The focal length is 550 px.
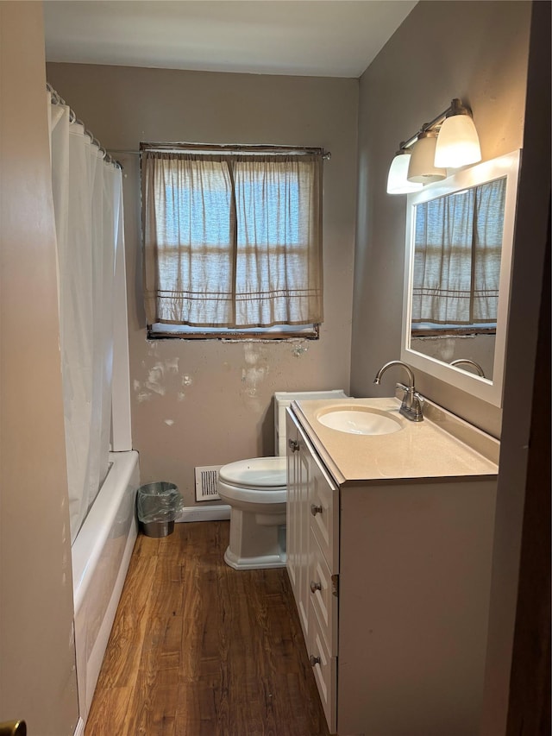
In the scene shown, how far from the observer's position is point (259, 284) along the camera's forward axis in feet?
9.90

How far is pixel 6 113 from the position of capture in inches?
40.8

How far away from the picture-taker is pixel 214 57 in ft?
8.83

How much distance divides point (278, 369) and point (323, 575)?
1.62 m

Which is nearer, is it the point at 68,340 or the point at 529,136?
the point at 529,136

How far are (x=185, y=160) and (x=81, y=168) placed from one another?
2.92 feet

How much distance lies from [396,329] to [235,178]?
1.20 m

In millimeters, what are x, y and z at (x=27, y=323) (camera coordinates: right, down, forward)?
(-510, -92, 1132)

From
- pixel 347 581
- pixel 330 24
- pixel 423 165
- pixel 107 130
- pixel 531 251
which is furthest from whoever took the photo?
pixel 107 130

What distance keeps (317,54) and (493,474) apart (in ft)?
7.05

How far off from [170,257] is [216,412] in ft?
2.95

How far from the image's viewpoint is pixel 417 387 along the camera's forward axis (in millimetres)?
2227

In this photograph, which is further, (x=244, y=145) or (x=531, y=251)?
(x=244, y=145)

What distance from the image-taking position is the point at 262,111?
2920 millimetres

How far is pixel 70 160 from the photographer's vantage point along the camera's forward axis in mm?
1995

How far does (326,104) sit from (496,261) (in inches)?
68.9

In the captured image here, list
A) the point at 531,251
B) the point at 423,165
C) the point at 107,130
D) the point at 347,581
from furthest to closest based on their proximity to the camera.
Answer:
the point at 107,130
the point at 423,165
the point at 347,581
the point at 531,251

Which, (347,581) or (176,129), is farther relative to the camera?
(176,129)

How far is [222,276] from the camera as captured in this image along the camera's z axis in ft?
9.82

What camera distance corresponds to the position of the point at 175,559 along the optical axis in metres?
2.81

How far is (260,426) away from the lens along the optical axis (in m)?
3.22

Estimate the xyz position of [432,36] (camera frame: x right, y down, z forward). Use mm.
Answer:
(569, -1204, 2008)

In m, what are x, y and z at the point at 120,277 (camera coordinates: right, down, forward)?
(-0.84, -0.49, 2.97)
